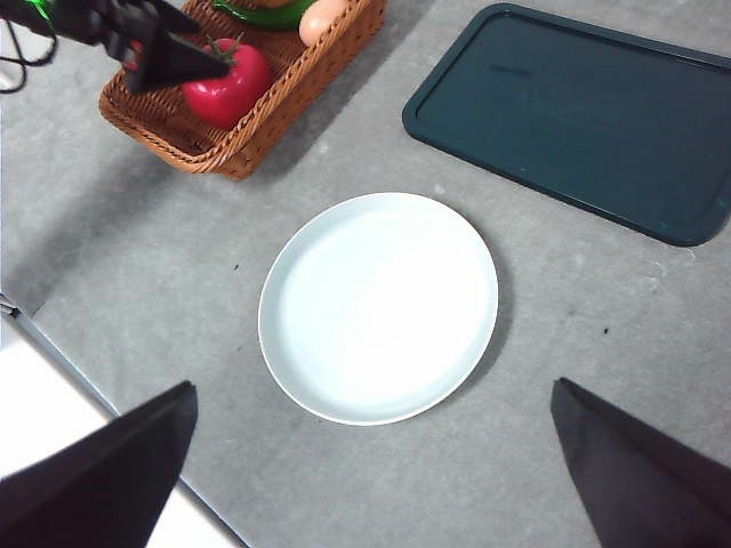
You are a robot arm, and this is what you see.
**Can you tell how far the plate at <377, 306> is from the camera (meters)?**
Roughly 0.396 m.

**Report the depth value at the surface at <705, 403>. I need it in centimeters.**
Roughly 31.2 cm.

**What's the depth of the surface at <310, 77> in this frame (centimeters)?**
Roughly 47.4 cm.

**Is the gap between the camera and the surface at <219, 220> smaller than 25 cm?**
No.

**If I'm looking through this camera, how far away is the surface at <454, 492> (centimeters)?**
Roughly 33.0 cm.

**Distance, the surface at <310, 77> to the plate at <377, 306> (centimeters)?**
Roughly 22.9 cm.

